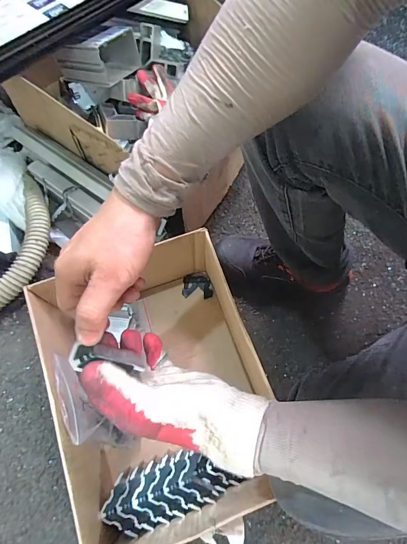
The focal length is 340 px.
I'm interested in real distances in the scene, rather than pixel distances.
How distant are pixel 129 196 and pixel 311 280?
1.382 ft

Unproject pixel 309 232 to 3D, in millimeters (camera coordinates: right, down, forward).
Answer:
(155, -57, 484)

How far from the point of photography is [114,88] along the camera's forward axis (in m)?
0.777

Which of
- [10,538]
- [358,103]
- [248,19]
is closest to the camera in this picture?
[248,19]

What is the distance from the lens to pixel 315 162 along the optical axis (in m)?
0.341

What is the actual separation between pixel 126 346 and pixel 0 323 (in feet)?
1.626

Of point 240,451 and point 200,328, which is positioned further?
point 200,328

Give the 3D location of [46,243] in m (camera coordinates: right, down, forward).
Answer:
(-0.326, -0.059, 0.721)

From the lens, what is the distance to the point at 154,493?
1.661ft

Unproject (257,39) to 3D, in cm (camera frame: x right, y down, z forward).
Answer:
(3.8, -16.2, 23.4)

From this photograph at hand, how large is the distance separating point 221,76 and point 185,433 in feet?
0.906

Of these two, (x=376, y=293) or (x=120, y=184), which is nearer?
(x=120, y=184)

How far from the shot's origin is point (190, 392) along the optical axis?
0.296 m

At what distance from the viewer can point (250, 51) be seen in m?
0.238

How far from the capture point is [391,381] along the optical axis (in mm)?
336

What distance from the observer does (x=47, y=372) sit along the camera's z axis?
1.620 ft

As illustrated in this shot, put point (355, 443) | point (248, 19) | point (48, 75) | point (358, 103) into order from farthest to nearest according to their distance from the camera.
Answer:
1. point (48, 75)
2. point (358, 103)
3. point (355, 443)
4. point (248, 19)

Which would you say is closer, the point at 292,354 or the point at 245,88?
the point at 245,88

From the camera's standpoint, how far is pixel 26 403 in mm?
653

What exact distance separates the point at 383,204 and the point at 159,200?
25.4 centimetres

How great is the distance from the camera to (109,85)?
749 millimetres

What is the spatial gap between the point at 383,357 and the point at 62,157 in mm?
689

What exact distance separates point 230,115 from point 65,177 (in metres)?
0.560
